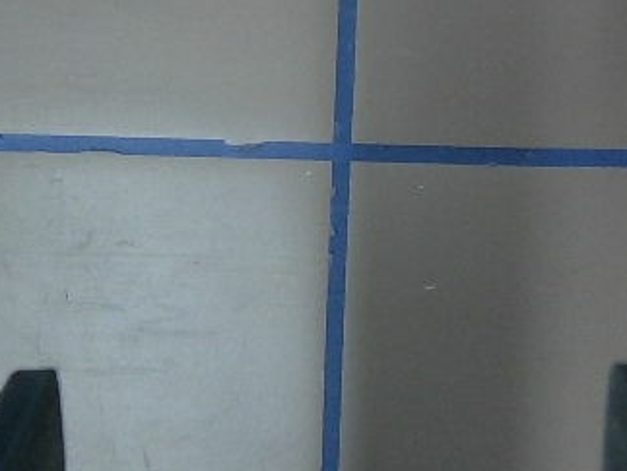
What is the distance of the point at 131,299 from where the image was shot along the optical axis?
1.669 feet

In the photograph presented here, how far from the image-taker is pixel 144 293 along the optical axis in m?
0.508

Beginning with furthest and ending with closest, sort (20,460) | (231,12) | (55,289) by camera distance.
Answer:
(55,289) → (231,12) → (20,460)

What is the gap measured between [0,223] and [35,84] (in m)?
0.081

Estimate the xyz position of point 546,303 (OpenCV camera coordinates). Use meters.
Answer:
(0.127, 0.037, 0.509)

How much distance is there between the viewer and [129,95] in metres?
0.485

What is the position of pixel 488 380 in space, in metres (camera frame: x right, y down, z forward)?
(0.097, 0.080, 0.518)

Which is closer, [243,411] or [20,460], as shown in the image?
[20,460]

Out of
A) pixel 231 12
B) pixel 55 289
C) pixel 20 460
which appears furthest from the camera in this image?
pixel 55 289

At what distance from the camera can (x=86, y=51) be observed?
0.480 meters

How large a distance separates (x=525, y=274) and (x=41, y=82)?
28.4cm

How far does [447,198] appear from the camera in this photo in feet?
1.630

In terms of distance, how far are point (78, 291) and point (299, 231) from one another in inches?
5.08

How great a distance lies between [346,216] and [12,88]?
196mm

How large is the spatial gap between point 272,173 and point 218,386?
4.95 inches

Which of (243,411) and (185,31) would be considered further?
(243,411)

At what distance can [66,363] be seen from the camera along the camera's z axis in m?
0.516

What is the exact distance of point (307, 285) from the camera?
19.96 inches

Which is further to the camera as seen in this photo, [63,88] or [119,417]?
[119,417]

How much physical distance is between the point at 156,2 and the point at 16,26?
0.254 ft

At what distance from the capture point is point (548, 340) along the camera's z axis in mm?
513

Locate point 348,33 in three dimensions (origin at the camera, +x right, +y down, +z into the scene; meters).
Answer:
(0.019, -0.108, 0.479)

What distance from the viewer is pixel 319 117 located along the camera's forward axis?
1.601 ft
